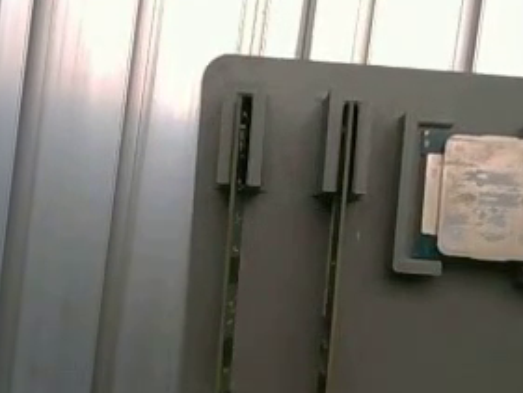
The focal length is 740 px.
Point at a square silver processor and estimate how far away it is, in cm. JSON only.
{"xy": [501, 185], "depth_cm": 25.6}
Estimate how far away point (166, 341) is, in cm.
27.8
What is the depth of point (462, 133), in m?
0.258
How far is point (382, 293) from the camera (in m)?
0.270
